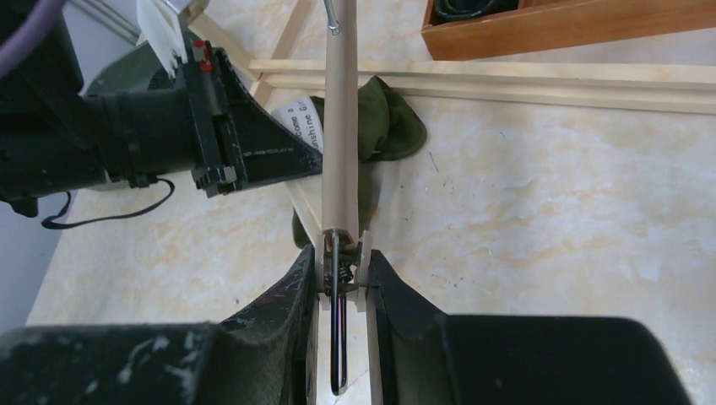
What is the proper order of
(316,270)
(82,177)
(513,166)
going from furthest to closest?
1. (513,166)
2. (82,177)
3. (316,270)

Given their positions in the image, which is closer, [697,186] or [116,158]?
[116,158]

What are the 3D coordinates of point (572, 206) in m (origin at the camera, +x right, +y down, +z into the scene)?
(0.168, 0.001, 0.284)

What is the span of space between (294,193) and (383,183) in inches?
4.38

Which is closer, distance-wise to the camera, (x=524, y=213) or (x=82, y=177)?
(x=82, y=177)

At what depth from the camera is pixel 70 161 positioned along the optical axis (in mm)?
209

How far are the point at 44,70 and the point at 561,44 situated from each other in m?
0.374

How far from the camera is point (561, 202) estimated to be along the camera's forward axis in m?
0.289

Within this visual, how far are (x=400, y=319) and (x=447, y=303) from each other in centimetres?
24.6

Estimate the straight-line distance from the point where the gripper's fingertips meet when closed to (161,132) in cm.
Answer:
15.9

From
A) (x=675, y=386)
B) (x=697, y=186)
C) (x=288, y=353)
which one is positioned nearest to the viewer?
(x=675, y=386)

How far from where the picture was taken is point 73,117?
7.69 inches

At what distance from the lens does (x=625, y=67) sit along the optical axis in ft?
0.829

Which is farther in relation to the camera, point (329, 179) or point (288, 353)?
point (329, 179)

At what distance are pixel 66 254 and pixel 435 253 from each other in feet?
2.293

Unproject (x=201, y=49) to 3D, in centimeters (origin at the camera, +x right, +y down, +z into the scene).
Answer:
(-10.2, -10.1, 23.5)

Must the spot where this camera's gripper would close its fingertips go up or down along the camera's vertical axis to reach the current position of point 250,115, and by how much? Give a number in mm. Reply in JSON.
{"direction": "up", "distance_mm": 86}

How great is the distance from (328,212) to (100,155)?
0.548 ft

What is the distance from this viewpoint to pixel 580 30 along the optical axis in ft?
1.000

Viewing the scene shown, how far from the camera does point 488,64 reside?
1.003 feet

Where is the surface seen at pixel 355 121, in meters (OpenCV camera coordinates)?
(-0.001, -0.037, 0.161)

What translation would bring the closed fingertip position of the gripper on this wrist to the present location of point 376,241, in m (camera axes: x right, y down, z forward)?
(0.022, 0.016, 0.210)

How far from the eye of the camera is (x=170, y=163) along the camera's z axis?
24.0 cm

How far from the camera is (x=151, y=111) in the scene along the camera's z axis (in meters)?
0.228

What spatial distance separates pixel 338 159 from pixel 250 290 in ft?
1.046

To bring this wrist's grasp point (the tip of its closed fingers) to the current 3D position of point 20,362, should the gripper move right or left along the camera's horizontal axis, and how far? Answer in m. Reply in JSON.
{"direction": "left", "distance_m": 0.025}

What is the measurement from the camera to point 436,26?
1.127 ft
